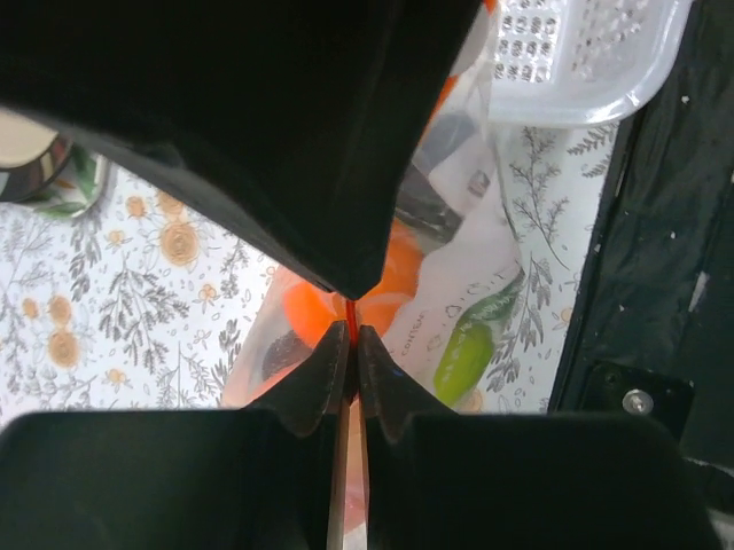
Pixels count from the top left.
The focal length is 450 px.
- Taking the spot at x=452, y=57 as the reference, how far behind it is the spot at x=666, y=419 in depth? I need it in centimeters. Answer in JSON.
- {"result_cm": 24.3}
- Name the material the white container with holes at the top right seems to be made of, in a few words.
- White plastic
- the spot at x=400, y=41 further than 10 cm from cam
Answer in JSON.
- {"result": false}
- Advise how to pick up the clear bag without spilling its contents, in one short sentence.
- Grip it gently but securely near its top edge and lift it slowly, keeping it upright.
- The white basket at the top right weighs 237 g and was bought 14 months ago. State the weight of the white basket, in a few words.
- 237 g
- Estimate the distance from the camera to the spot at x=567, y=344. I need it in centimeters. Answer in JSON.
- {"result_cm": 33.6}
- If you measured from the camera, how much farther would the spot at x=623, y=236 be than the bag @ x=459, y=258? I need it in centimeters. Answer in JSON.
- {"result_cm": 13.7}
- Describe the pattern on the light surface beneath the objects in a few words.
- Grey leafy sprigs and orange flowers
